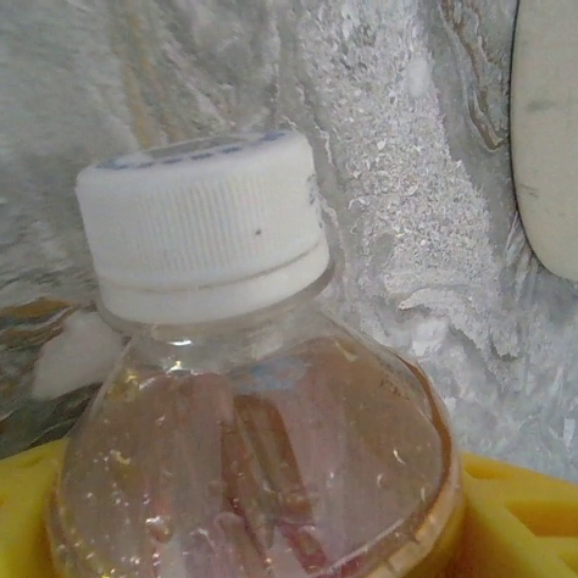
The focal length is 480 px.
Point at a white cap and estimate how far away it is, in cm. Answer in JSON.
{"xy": [203, 224], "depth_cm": 6.5}
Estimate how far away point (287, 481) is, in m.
0.06
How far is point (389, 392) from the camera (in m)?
0.07
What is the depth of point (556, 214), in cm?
19.6
